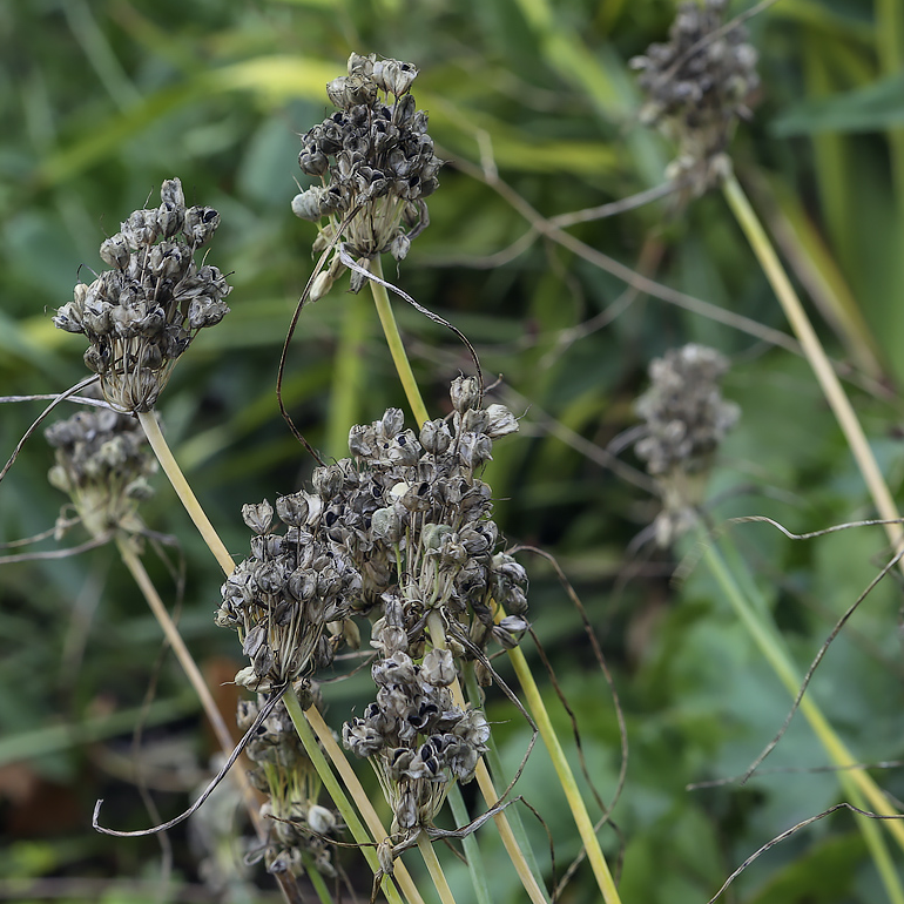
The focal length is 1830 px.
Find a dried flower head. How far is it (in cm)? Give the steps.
Position in the image: (429, 523)
Edges: (396, 411), (480, 678)
Apparent size = √((480 - 396)² + (678 - 411)²) = 280 px
Actual size ≈ 4.6 cm
Depth = focal length · actual size / apparent size = 1830 · 4.6 / 280 = 30.1 cm
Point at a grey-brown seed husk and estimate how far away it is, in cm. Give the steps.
Position in the image: (369, 166)
Edges: (323, 294), (382, 60)
Apparent size = √((382 - 323)² + (294 - 60)²) = 241 px
Actual size ≈ 4.0 cm
Depth = focal length · actual size / apparent size = 1830 · 4.0 / 241 = 30.4 cm
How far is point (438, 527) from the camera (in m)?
0.288
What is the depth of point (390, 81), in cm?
30.4
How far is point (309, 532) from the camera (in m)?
0.301
